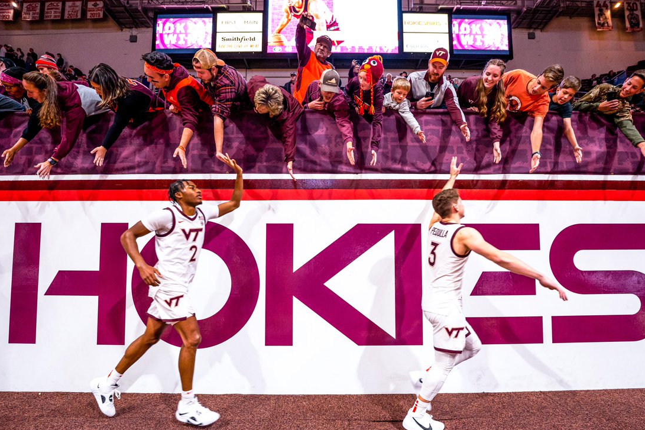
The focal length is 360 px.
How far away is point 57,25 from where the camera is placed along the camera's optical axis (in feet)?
40.6

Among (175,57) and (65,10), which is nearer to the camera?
(175,57)

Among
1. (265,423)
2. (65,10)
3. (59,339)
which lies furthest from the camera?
(65,10)

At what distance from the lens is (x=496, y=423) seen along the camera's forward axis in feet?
9.31

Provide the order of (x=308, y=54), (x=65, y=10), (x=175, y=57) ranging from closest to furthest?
(x=308, y=54) < (x=175, y=57) < (x=65, y=10)

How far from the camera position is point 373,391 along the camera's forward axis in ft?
11.2

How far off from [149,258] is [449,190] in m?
2.87

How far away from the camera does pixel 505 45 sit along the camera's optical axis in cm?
956

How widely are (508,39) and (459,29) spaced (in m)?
1.37

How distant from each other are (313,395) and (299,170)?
2167 mm

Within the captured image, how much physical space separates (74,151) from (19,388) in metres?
2.34

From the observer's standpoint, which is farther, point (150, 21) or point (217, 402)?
point (150, 21)

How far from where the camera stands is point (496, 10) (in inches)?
379

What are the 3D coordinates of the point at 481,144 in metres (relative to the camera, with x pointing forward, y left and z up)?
(3.71, -1.64, 0.73)

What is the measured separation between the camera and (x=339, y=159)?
3689 mm

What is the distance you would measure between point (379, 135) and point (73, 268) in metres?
3.28

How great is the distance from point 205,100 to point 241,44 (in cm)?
673

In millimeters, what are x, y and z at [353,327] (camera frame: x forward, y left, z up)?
(3493, -299, -1088)

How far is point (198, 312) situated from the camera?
11.6 feet

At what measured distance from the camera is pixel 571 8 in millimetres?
11697

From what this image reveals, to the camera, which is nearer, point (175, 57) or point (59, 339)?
point (59, 339)

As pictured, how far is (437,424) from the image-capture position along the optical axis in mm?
2746

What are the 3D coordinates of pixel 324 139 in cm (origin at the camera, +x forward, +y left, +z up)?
(372, -2, 77)
